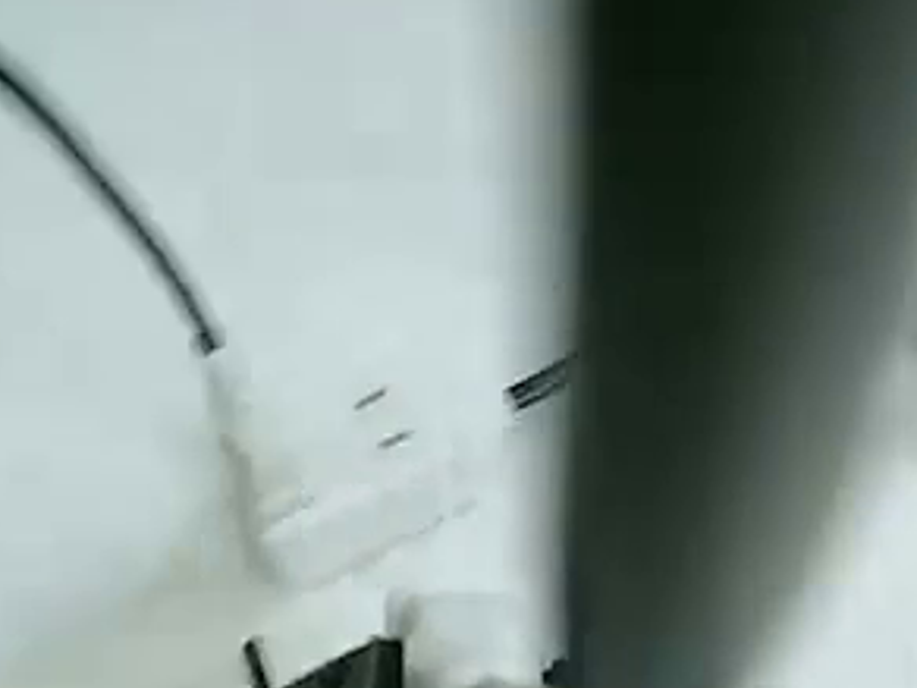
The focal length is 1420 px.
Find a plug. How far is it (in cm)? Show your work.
Location: (347, 475)
Edge pixels: (227, 460), (467, 508)
Apparent size = sqrt((467 - 227)^2 + (508 - 460)^2) = 245 px
True size ≈ 5.1 cm
Distance = focal length * true size / apparent size = 1420 * 5.1 / 245 = 29.6 cm
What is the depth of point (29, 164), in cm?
36.8
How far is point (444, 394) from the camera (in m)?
0.300
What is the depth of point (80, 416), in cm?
31.5
